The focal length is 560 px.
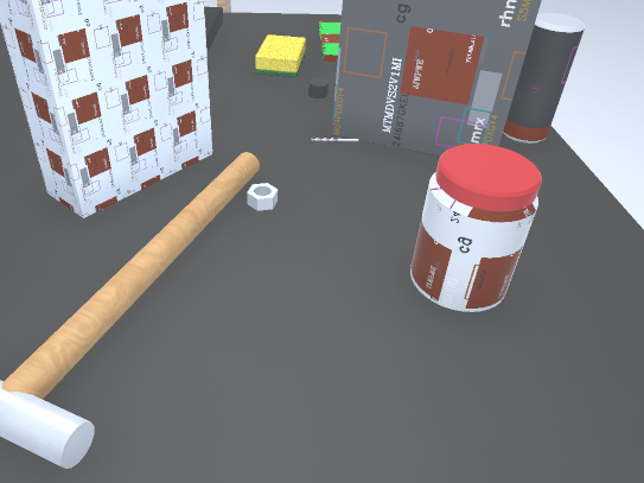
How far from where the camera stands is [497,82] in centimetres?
56.0

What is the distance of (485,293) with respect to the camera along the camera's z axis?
1.373 ft

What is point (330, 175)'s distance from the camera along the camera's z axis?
58.1 cm

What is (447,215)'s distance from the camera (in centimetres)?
38.9

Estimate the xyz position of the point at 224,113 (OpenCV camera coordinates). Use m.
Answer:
(-0.120, -0.158, 0.678)

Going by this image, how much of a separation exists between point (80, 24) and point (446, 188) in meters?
0.300

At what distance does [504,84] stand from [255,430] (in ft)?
1.346

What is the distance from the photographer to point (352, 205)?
1.768 ft

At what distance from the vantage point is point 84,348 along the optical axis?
36.3 centimetres

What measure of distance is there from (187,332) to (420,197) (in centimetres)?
27.3

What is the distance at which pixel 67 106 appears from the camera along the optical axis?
43.3cm

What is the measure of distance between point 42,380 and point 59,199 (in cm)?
22.7

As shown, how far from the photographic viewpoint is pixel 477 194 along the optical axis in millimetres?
370

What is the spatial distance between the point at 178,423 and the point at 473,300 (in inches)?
8.91

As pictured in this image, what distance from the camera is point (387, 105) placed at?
60.8 cm

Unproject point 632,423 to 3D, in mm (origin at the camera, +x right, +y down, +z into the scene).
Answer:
(197, 115, 370)

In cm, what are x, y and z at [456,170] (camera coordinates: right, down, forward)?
(9.1, -4.9, 38.7)
